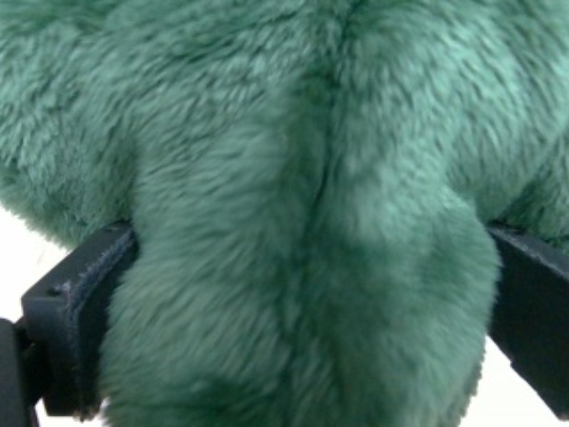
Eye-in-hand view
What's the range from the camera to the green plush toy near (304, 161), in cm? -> 7 centimetres from the camera.
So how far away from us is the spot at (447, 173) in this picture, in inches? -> The camera is 3 inches from the spot at (447, 173).
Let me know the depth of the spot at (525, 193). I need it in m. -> Around 0.09 metres.
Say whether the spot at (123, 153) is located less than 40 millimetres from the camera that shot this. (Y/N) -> N
